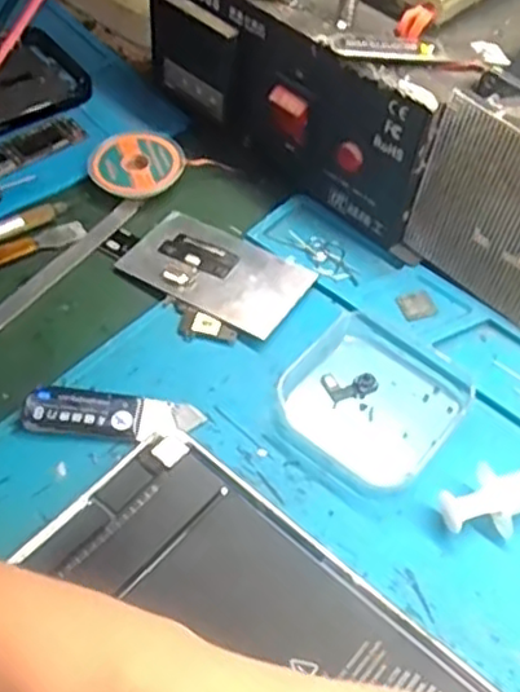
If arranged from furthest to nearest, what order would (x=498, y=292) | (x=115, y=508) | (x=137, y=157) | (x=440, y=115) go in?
(x=137, y=157) → (x=498, y=292) → (x=440, y=115) → (x=115, y=508)

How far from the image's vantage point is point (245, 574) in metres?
0.263

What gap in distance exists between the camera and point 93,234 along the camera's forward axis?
0.358 m

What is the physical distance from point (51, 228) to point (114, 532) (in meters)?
0.155

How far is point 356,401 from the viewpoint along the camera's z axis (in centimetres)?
31.0

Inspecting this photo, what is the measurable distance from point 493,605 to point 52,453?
6.49 inches

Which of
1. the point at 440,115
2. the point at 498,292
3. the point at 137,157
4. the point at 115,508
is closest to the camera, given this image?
the point at 115,508

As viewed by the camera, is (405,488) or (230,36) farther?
(230,36)

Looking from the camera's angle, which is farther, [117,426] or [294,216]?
[294,216]

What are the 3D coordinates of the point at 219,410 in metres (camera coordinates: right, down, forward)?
(-0.016, 0.025, 0.306)

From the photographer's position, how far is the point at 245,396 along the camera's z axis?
31.1cm

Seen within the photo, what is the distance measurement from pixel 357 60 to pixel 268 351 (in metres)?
0.119

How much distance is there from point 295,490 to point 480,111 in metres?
0.155

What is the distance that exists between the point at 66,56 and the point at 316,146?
16.1cm

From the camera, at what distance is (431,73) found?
0.994 ft

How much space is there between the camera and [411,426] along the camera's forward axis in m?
0.306

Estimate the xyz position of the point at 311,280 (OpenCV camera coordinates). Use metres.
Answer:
(0.022, -0.029, 0.344)

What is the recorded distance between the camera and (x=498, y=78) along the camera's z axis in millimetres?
305

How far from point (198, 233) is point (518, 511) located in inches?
7.16

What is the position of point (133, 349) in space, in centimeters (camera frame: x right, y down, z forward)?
(-5.2, 0.2, 32.1)

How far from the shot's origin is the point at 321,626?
10.03 inches

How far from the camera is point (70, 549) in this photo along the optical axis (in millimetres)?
262

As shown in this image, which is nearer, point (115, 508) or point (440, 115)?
point (115, 508)
